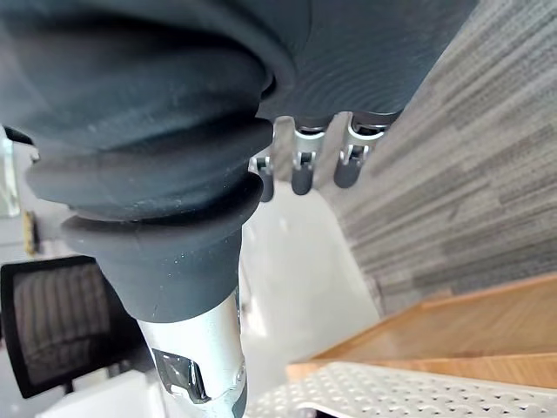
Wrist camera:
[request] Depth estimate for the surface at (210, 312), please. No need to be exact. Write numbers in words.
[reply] Eight centimetres.
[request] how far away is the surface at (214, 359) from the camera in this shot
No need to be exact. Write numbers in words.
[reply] Eight centimetres.
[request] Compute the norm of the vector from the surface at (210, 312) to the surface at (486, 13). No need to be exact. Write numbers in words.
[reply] Sixty-six centimetres.
